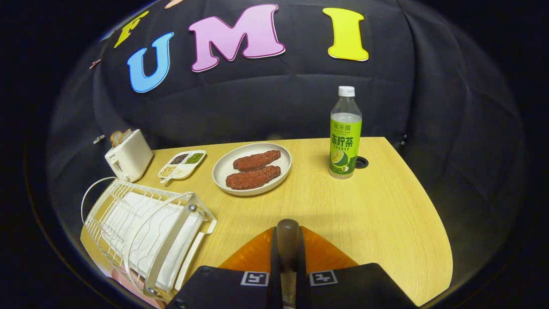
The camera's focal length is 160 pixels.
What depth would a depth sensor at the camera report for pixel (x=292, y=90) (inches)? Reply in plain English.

Roughly 21.1 inches from the viewpoint.

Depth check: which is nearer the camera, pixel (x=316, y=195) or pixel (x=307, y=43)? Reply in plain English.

Pretty sure it's pixel (x=316, y=195).

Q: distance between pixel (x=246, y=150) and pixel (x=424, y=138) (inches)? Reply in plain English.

Approximately 28.4 inches.

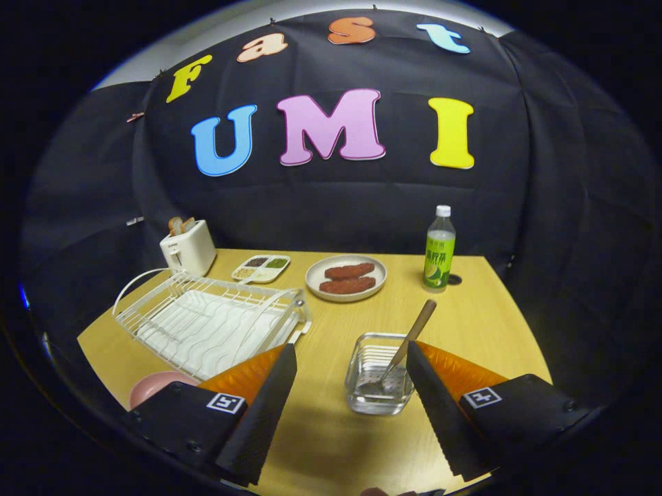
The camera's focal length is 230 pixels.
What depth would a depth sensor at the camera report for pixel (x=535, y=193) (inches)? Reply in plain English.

Roughly 21.3 inches from the viewpoint.

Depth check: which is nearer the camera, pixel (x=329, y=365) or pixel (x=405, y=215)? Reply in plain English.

Pretty sure it's pixel (x=329, y=365).

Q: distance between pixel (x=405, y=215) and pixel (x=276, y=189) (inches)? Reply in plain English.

Approximately 18.1 inches.

